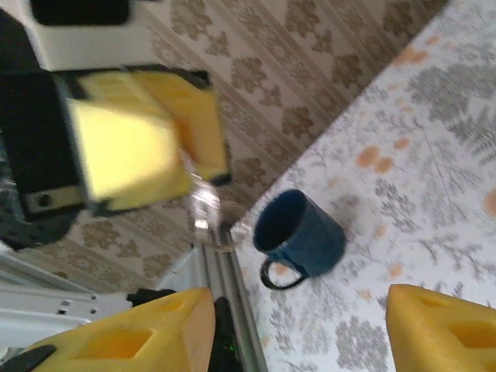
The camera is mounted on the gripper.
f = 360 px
How far is the dark blue cup from where the fingertips are?
A) 12.3 in B) 41.1 in C) 22.4 in D) 6.7 in
A) 12.3 in
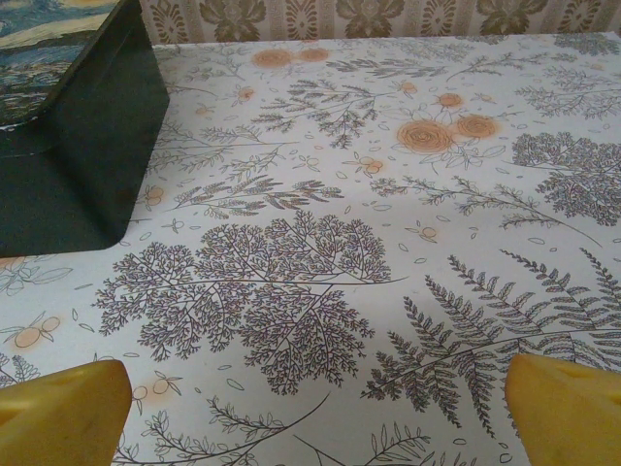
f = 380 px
How far is the dark starry-night painted tin box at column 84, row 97 from where the fingertips are?
A) 3.6 in B) 5.1 in C) 7.2 in
C) 7.2 in
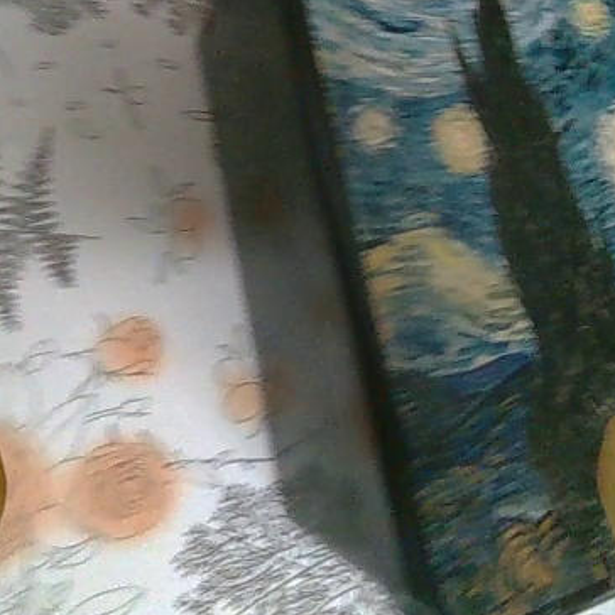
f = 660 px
How far is the dark starry-night painted tin box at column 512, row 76 from where the fingertips are?
A) 8.9 in B) 4.1 in
B) 4.1 in
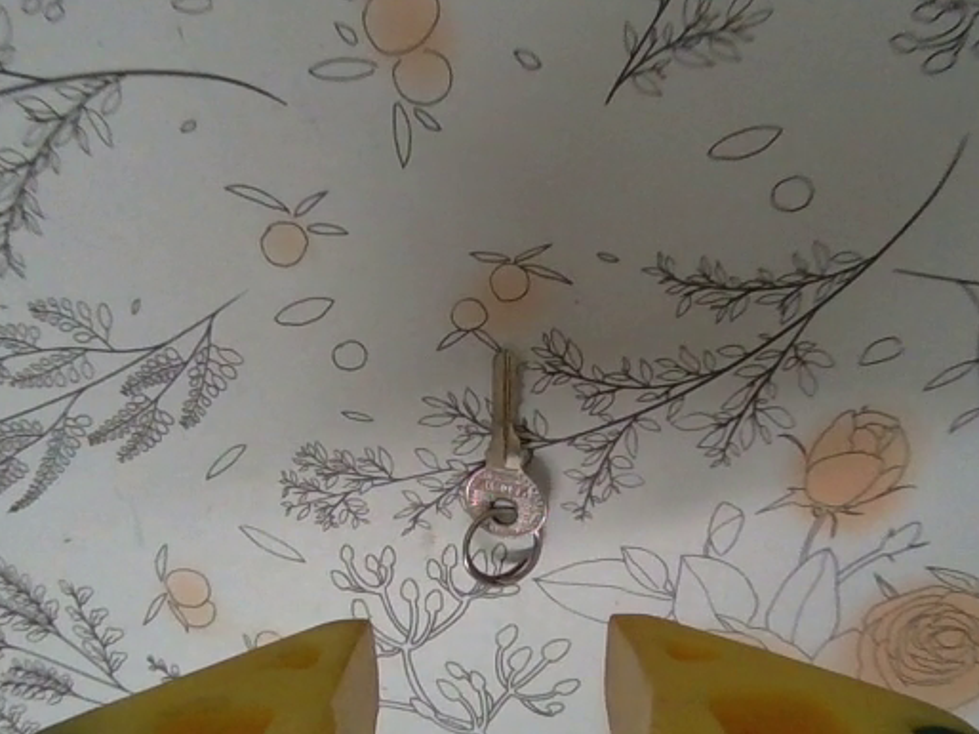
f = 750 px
How far is the thin silvery key from where the fingertips are?
A) 1.7 in B) 2.8 in
A) 1.7 in
